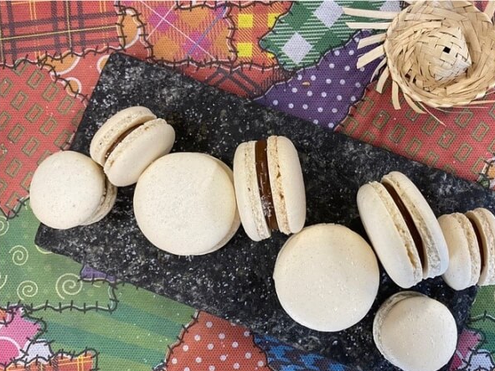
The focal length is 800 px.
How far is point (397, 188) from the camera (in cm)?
35.8
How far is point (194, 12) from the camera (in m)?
0.420
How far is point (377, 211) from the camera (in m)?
0.351
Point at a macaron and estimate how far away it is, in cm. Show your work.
Location: (402, 229)
Opposite edges: (378, 182), (427, 277)
Apparent span = sqrt((427 - 378)**2 + (277 - 182)**2) = 107 px
Physical span ~ 4.7 cm
Depth = focal length * physical span / apparent span = 800 * 4.7 / 107 = 35.1 cm
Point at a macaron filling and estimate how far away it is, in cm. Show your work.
Location: (265, 184)
Opposite edges: (259, 140), (271, 229)
Apparent span = sqrt((271 - 259)**2 + (229 - 140)**2) = 90 px
Physical span ~ 4.1 cm
Depth = focal length * physical span / apparent span = 800 * 4.1 / 90 = 36.4 cm
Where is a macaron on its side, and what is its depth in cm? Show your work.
Location: (421, 224)
Opposite edges: (397, 172), (443, 273)
Apparent span = sqrt((443 - 397)**2 + (273 - 172)**2) = 111 px
Physical span ~ 4.9 cm
Depth = focal length * physical span / apparent span = 800 * 4.9 / 111 = 35.3 cm
